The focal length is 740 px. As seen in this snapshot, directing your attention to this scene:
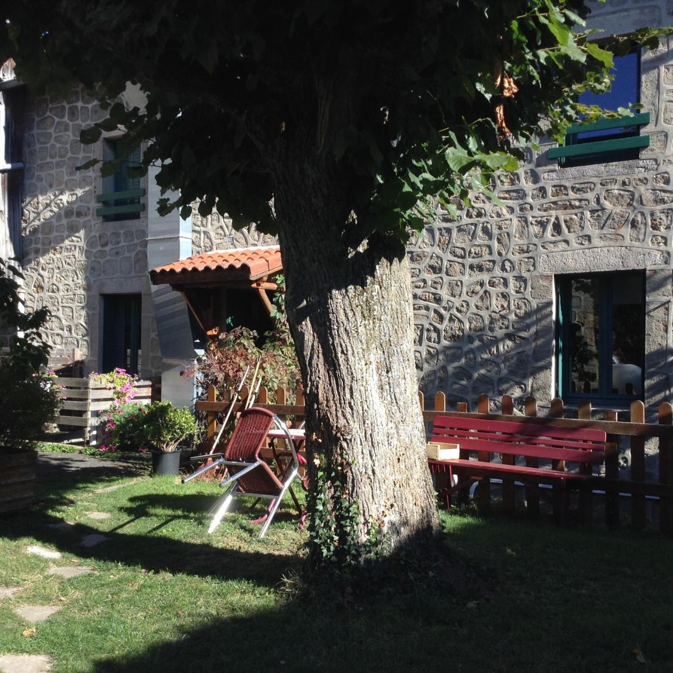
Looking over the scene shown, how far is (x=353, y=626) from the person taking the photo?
3832 mm

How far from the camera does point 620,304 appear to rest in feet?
25.7

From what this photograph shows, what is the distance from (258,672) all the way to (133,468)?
20.5 feet

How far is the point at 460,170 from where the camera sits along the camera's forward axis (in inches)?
151

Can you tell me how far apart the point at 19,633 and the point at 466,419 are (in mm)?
4370

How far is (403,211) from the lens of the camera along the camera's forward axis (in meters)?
4.05

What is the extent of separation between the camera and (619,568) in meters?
4.88

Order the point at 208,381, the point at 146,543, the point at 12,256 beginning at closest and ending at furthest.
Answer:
the point at 146,543 → the point at 208,381 → the point at 12,256

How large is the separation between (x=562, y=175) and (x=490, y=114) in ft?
12.4

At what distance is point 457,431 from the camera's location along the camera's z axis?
7.10m

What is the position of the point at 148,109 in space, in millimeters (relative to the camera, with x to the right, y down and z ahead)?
(-1238, -1494, 4891)

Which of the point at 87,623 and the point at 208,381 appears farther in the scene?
the point at 208,381

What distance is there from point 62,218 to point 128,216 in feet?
4.53

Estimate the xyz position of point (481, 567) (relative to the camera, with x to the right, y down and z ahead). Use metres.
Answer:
(0.89, 1.42, 4.57)

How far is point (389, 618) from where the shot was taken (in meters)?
3.91

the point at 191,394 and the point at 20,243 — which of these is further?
the point at 20,243

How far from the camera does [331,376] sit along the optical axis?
4.30 m

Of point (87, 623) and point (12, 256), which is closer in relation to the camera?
point (87, 623)

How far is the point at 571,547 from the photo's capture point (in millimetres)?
5406

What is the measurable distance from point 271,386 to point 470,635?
536 cm

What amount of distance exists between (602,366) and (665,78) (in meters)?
2.96

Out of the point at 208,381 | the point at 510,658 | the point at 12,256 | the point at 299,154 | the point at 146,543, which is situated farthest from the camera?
the point at 12,256

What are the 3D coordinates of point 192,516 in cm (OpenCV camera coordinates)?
(-126, 157, 648)
